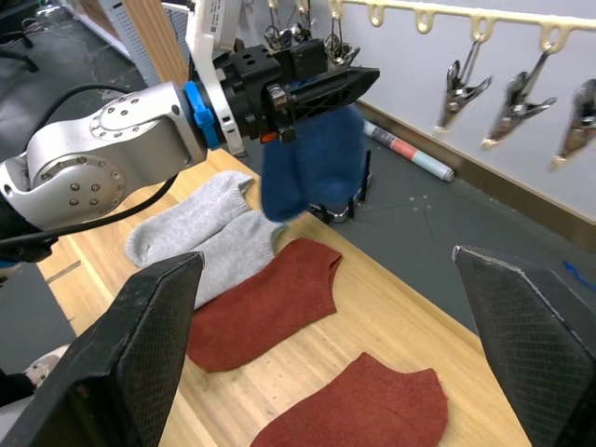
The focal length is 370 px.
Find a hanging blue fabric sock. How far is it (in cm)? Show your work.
Location: (307, 163)
Edges: (261, 174), (365, 154)
Size in the image = sqrt((365 - 261)**2 + (174 - 154)**2) = 106 px
Physical size ~ 10.7 cm
Depth = focal length * physical size / size in the image = 370 * 10.7 / 106 = 37.3 cm
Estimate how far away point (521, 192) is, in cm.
105.0
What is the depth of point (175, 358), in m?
0.08
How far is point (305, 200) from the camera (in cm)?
40.4
